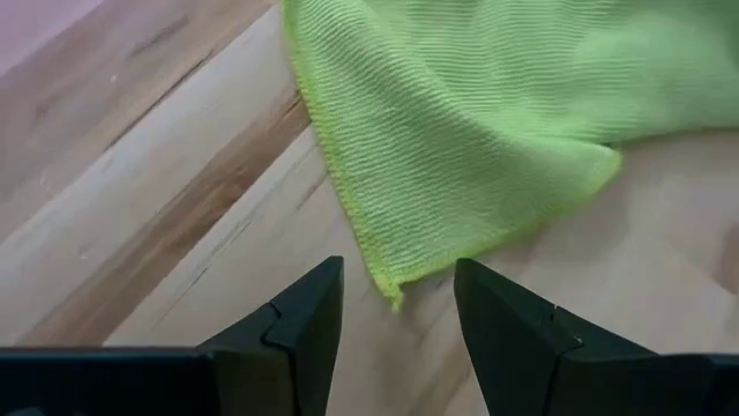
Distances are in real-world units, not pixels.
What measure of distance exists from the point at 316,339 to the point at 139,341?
0.072 metres

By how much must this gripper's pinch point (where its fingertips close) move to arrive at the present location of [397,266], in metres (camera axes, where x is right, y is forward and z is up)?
(-0.002, 0.017, 0.000)

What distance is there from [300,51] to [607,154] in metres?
0.119

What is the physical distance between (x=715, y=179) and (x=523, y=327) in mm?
155

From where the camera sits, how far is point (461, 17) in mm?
150

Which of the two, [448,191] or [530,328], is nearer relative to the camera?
[530,328]

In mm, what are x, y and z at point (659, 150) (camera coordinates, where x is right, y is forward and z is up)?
(123, 158, 26)

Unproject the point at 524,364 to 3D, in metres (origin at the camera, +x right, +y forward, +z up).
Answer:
(0.028, 0.069, -0.028)

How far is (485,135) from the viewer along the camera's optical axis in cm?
13.0

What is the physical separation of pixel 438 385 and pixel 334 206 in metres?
0.068

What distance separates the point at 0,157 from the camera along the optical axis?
0.376 ft

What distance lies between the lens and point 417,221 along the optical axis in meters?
0.131

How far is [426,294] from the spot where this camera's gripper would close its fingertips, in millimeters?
22

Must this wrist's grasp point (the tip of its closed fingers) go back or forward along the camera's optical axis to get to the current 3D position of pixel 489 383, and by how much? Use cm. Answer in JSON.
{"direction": "back", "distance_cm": 2.6}

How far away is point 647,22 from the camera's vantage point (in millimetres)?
162

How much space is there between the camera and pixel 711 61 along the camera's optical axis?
0.159 m

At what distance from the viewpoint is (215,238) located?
120mm

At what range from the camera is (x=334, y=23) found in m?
0.136

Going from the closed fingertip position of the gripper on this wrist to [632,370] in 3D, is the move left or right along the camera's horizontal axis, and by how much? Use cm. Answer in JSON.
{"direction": "right", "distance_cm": 2.2}

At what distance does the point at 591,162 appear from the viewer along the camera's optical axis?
0.133 meters

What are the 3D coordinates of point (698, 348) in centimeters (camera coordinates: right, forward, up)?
(12.4, 14.1, -5.2)

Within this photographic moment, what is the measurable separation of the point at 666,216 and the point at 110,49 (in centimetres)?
22.0

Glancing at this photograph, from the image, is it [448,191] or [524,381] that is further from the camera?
[448,191]

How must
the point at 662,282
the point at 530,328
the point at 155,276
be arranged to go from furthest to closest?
1. the point at 662,282
2. the point at 155,276
3. the point at 530,328

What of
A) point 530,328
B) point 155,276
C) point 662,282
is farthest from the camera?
point 662,282

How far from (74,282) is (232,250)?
46 mm
